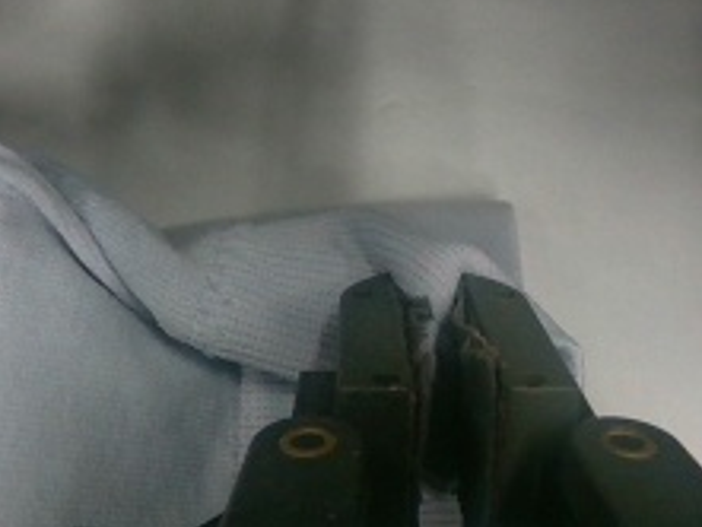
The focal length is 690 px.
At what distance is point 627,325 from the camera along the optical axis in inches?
5.99

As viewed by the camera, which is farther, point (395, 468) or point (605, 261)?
point (605, 261)

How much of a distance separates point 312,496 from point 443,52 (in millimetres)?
129

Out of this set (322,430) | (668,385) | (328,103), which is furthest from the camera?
(328,103)

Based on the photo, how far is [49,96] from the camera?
180 millimetres

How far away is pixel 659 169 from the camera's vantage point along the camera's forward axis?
0.157 metres

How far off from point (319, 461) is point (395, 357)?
0.022 m

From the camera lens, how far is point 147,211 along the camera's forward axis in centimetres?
17.1

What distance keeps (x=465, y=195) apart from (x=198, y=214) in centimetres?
6.4

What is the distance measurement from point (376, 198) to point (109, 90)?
74 mm

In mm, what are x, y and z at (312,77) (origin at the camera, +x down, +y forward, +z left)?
(-45, 171, 9)

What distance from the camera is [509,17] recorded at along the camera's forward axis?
0.550ft

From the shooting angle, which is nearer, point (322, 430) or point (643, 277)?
point (322, 430)

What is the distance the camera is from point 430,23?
170mm

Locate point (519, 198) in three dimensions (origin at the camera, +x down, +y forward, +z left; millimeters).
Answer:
(-15, 160, -39)

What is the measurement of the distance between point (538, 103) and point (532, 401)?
103mm

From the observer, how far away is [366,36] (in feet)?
0.563

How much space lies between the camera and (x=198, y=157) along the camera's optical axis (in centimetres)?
17.2

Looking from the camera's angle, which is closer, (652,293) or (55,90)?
(652,293)

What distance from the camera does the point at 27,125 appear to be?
0.587 feet

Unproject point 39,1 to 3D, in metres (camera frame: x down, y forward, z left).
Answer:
(-0.068, 0.185, 0.081)

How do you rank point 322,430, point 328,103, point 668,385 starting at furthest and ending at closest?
point 328,103, point 668,385, point 322,430

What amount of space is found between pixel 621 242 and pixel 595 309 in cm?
1.6
